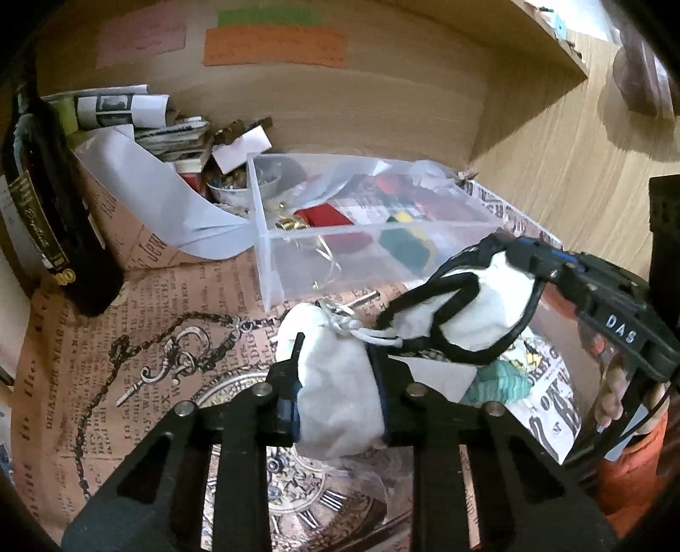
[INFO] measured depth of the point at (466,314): 16 cm
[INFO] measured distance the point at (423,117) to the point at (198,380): 51 cm
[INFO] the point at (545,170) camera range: 32 cm
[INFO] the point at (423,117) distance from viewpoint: 40 cm
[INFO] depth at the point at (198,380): 15 cm
